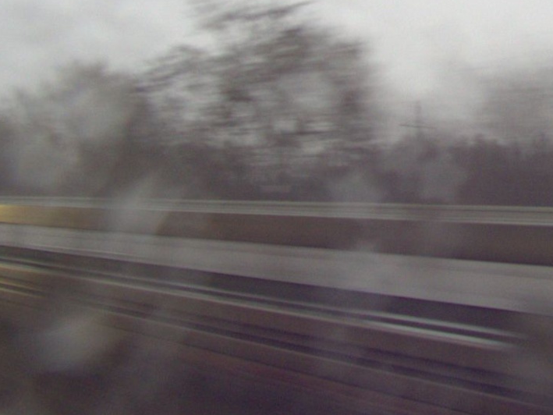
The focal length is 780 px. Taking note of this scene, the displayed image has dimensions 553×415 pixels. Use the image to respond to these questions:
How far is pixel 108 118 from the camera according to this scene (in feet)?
139

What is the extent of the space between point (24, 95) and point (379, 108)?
33.4 meters

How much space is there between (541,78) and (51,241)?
57.6 ft

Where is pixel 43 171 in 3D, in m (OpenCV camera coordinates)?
(-13.03, -2.08, 47.50)

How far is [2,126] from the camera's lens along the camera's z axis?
51222mm

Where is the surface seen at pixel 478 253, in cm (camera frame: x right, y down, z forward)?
(93, 21, 348)

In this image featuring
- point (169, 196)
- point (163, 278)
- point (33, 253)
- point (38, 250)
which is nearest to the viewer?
point (38, 250)

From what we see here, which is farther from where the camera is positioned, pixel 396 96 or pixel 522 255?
pixel 396 96

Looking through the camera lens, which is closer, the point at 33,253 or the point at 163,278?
the point at 33,253

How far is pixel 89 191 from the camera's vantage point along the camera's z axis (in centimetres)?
4508

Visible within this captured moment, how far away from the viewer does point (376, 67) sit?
30980 mm

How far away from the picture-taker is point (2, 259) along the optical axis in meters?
8.38

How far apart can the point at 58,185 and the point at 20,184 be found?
168 inches

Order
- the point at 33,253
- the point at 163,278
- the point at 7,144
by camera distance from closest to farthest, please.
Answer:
the point at 33,253, the point at 163,278, the point at 7,144

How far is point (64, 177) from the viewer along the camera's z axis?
46.0m

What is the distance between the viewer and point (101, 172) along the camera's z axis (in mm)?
46221

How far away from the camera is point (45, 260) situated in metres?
8.50

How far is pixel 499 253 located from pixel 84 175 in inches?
1694

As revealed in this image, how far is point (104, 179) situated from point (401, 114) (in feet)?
74.3

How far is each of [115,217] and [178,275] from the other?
27374 mm

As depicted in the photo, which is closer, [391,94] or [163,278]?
[163,278]

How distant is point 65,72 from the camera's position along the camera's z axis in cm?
5559

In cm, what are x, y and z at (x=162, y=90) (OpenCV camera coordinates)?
(-478, -492, 3479)
